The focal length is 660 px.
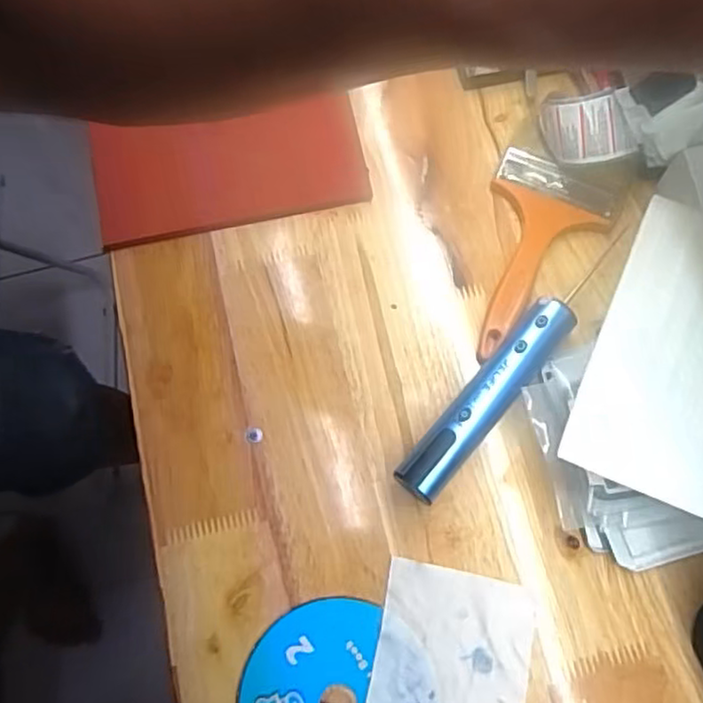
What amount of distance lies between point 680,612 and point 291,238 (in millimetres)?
347

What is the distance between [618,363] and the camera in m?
0.367

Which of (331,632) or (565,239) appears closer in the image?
(331,632)

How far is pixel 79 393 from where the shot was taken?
0.720 m

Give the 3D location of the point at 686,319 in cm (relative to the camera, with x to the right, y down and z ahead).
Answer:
(18.9, -1.8, 37.1)

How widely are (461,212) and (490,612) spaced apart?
0.270 m

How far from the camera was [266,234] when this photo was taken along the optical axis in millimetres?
470

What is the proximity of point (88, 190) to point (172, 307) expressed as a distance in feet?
2.986

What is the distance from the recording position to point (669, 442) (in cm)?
35.1

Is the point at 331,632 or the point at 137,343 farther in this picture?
the point at 137,343

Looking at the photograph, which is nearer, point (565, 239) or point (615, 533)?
point (615, 533)

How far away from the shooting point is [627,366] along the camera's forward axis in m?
0.366

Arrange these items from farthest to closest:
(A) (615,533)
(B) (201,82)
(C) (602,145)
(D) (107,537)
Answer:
(D) (107,537) → (C) (602,145) → (A) (615,533) → (B) (201,82)

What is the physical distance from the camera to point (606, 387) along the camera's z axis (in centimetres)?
36.4

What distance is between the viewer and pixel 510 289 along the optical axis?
0.445 m

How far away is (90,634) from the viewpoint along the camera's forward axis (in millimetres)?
1029

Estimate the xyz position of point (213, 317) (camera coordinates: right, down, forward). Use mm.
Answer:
(-95, -24, 452)

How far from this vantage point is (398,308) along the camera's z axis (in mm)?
455

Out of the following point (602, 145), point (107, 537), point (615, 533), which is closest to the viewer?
point (615, 533)

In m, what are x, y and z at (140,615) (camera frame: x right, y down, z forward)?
(-0.338, 0.423, 1.053)

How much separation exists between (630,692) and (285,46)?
395mm

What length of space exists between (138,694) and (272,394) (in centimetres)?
82.3
